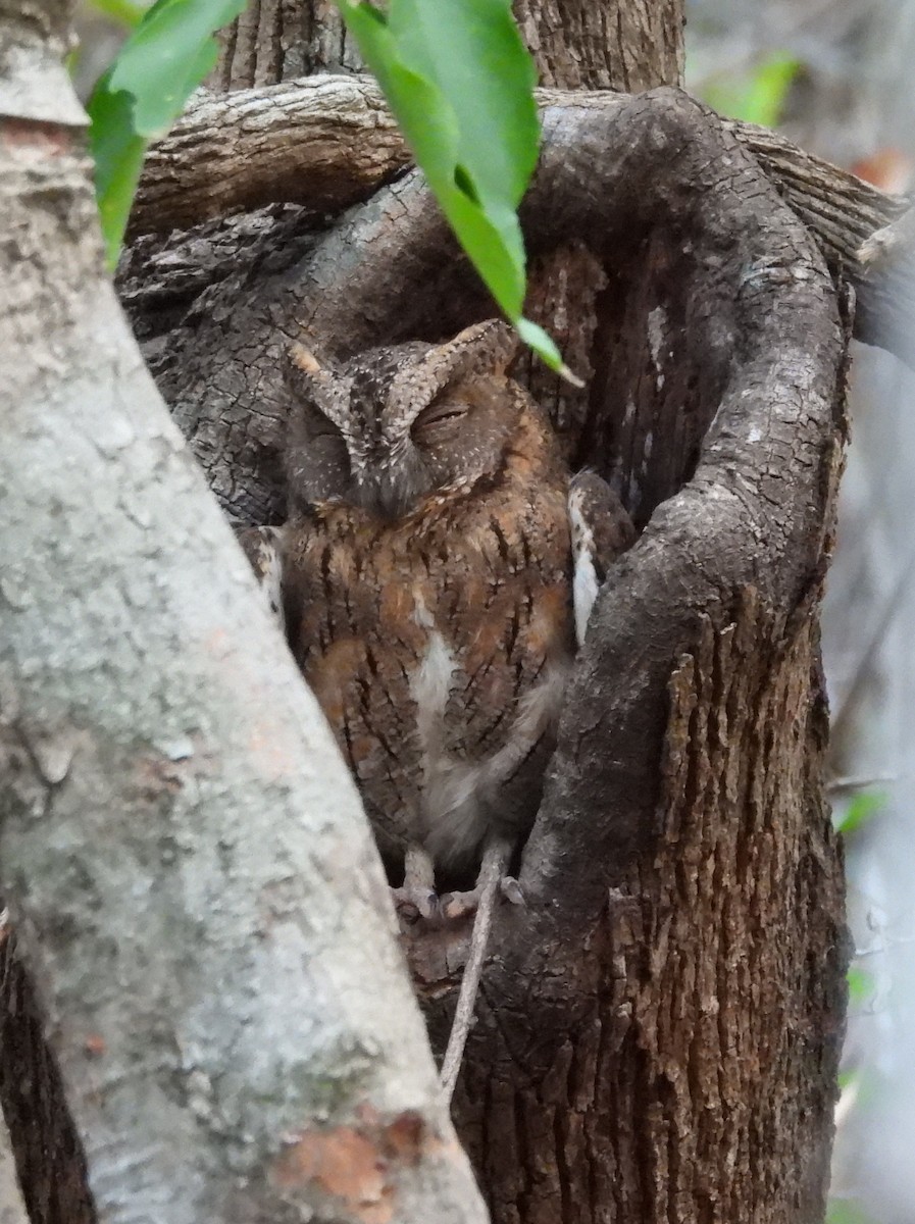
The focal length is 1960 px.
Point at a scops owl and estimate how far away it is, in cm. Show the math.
Position in the image: (435, 590)
Edge pixels: (419, 345), (459, 908)
Span in pixels = sqrt((459 - 419)^2 + (908 - 345)^2) = 564 px
Real span: about 20.1 cm
Distance from the camera = focal length * real span / span in pixels = 1960 * 20.1 / 564 = 69.9 cm
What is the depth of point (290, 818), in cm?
42.4
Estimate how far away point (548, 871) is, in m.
0.625
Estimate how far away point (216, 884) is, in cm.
42.1
